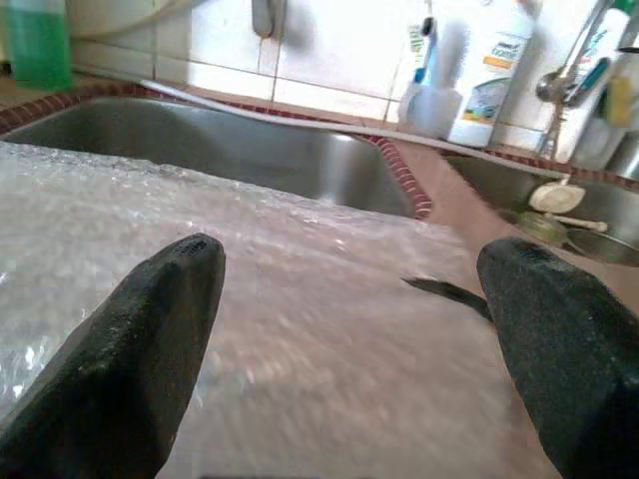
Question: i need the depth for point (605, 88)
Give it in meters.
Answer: Roughly 0.595 meters

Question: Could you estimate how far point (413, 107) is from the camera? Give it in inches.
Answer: Roughly 22.3 inches

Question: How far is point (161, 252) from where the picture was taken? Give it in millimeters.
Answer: Roughly 86 millimeters

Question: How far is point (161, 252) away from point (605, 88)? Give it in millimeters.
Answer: Roughly 724 millimeters

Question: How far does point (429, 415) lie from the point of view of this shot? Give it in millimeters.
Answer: Roughly 164 millimeters

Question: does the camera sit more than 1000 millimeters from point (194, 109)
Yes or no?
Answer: No

